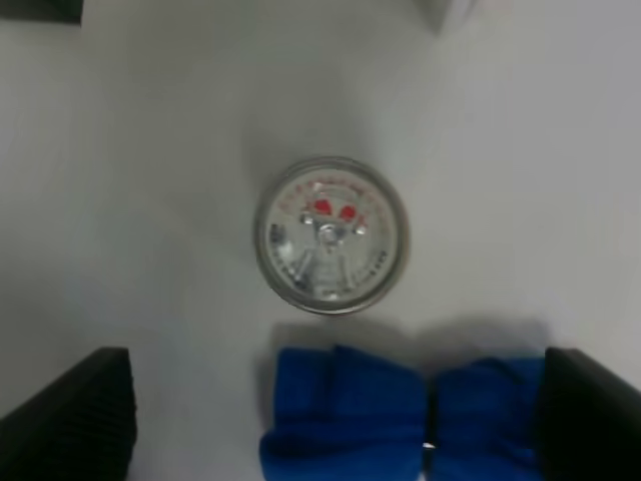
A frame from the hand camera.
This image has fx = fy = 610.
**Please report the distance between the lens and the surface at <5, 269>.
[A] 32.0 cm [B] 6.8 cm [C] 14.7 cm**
[A]

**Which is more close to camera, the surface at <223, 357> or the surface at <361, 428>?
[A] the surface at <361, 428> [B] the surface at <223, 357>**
[A]

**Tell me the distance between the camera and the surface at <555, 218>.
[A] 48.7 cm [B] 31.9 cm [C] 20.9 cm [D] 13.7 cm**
[B]

